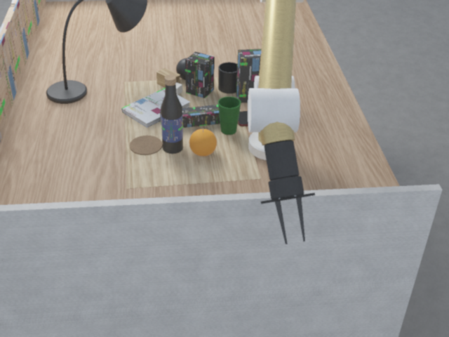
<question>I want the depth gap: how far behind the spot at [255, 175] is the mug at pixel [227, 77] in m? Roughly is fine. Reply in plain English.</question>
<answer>The additional distance from the camera to the mug at pixel [227, 77], beyond the spot at [255, 175], is 0.3 m.</answer>
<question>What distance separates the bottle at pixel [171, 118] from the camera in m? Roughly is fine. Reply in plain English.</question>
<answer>Seen from the camera, the bottle at pixel [171, 118] lies at a depth of 1.7 m.</answer>
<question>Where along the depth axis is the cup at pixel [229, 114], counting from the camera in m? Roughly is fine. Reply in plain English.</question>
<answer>From the lens, the cup at pixel [229, 114] is about 1.8 m away.</answer>
